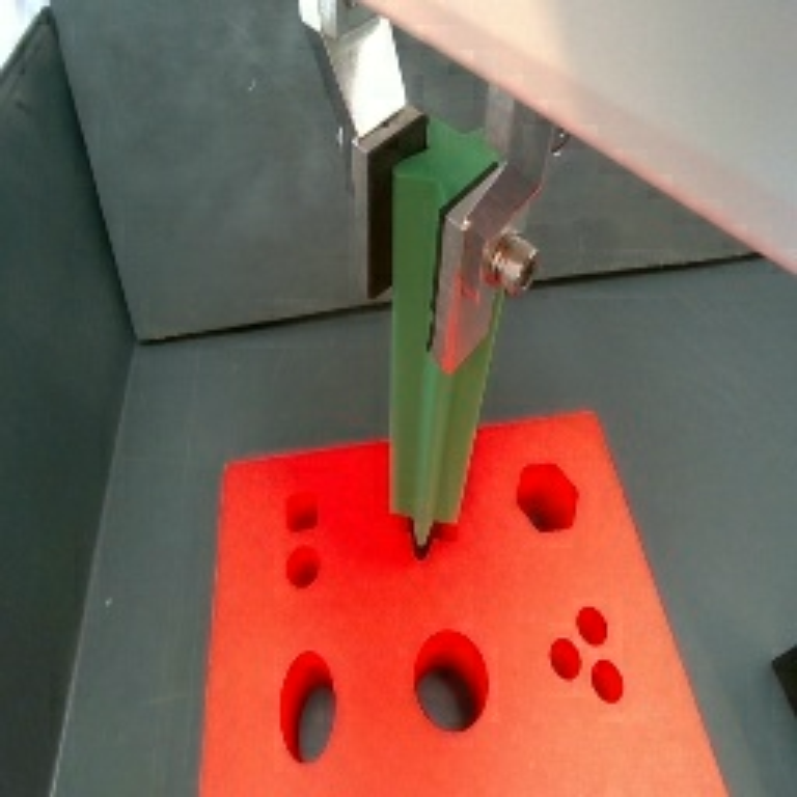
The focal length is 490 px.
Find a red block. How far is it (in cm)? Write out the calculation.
Pixel: (543, 599)
Edge pixels: (216, 605), (661, 605)
Span in the image = 661 − 216 = 445 px
True span ≈ 22.8 cm
Distance = focal length × true span / span in the image = 490 × 22.8 / 445 = 25.1 cm
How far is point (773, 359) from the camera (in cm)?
38.3
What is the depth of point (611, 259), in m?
0.424
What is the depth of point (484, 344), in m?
0.149
